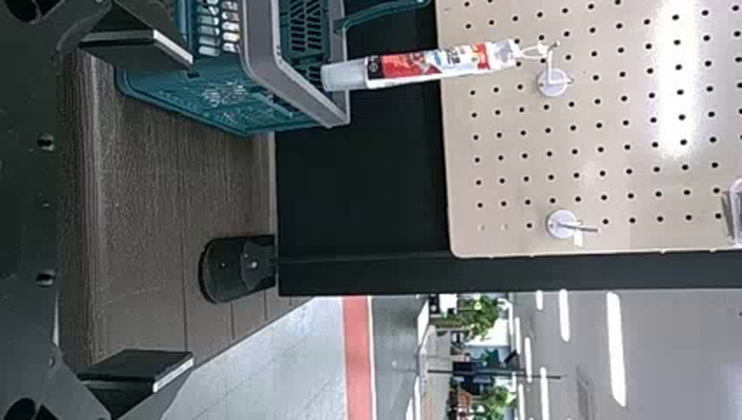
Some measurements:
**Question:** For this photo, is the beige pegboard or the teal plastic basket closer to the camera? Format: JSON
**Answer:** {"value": "teal plastic basket"}

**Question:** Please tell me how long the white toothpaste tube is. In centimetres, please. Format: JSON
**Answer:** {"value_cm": 21.5}

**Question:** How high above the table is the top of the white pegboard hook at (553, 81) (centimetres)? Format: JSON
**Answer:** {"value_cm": 40.7}

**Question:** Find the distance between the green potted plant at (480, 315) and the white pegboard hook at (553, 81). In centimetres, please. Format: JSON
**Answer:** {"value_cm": 371.3}

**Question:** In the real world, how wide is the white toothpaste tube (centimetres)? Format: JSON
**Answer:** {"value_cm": 3.0}

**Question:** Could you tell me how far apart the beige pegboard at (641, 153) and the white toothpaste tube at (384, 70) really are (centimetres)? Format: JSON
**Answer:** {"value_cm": 31.7}

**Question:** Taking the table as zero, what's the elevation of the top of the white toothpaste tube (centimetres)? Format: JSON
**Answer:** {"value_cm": 33.2}

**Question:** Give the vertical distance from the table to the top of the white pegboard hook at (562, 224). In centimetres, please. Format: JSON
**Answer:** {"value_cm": 40.9}

